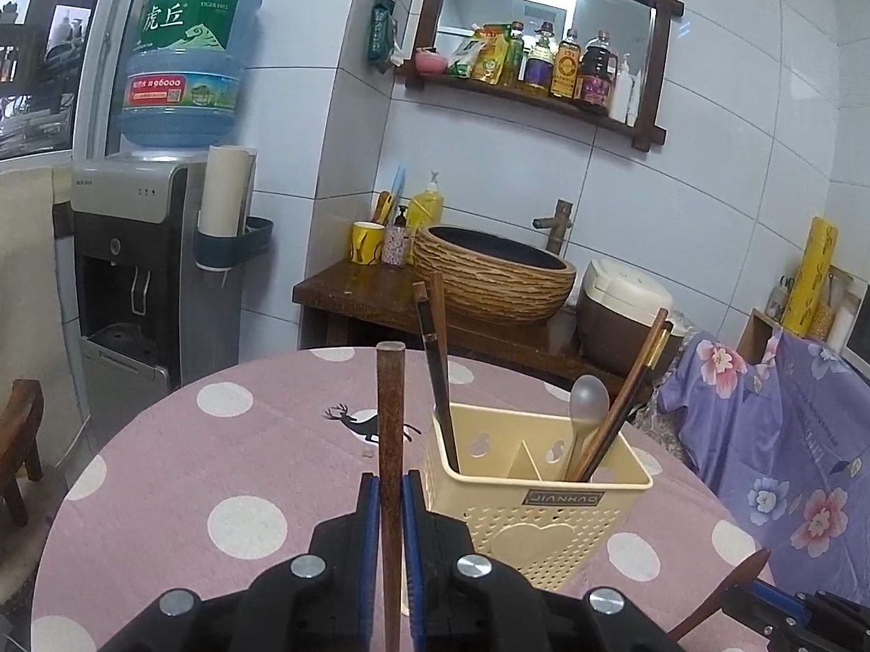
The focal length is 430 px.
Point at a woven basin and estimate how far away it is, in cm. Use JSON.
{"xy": [499, 280], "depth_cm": 79.5}
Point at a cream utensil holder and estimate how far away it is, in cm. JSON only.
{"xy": [527, 518], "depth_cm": 23.0}
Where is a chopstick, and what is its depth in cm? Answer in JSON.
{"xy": [581, 471], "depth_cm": 27.9}
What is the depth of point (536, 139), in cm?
101.0
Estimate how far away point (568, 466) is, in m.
0.295
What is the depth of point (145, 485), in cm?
34.2
